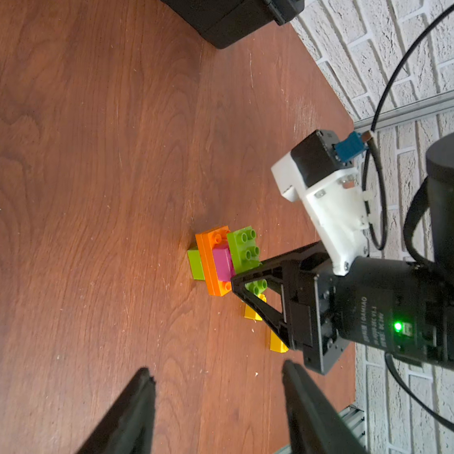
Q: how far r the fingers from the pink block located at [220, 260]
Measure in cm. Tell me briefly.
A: 18.1cm.
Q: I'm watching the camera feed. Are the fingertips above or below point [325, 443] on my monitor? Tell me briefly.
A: The fingertips appear above point [325, 443] in the photo.
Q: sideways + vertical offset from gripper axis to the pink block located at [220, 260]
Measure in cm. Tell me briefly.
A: You'd move 0.3cm left and 7.1cm down.
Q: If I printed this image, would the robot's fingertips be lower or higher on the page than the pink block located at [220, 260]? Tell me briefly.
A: In the image, the robot's fingertips appear lower than the pink block located at [220, 260].
